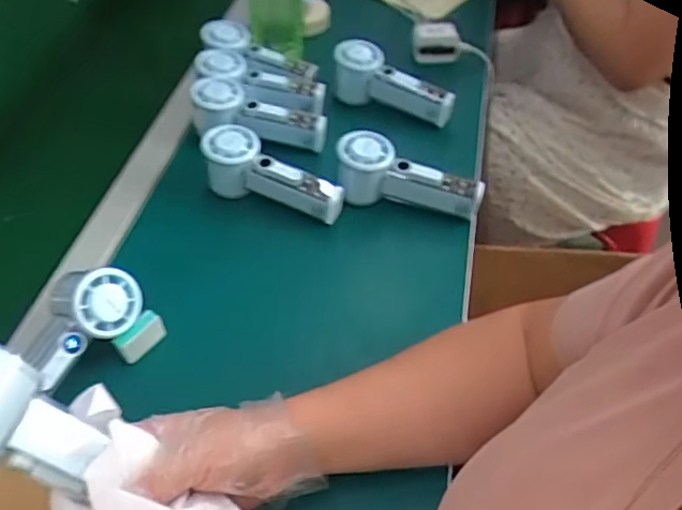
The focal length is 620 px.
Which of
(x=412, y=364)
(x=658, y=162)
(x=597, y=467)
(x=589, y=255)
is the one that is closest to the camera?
(x=597, y=467)

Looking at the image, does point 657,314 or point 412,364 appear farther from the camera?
point 412,364

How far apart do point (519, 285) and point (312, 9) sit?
1.869ft

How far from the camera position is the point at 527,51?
3.564ft

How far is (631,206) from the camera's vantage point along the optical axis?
98.9 centimetres

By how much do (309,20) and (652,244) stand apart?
700 millimetres

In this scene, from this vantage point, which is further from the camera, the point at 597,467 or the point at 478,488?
the point at 478,488

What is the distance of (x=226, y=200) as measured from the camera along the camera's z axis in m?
0.666

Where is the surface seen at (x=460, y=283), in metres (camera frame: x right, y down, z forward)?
(0.135, 0.032, 0.699)

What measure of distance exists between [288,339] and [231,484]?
1.158 feet

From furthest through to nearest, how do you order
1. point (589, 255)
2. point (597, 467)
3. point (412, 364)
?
point (589, 255)
point (412, 364)
point (597, 467)

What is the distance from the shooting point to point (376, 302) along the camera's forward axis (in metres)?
0.721

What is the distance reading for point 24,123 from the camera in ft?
4.581

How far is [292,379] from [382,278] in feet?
0.558

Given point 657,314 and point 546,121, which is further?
point 546,121

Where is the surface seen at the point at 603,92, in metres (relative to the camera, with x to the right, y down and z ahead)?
(0.388, -0.240, 0.914)

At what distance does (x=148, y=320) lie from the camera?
1.719 feet

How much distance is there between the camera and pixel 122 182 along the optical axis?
2.359ft

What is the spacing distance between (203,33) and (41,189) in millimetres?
959

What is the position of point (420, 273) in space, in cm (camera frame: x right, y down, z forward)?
(9.0, 2.1, 70.0)

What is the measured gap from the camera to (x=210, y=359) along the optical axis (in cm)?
71.4

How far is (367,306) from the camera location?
2.374 ft

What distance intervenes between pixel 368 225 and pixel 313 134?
0.403ft
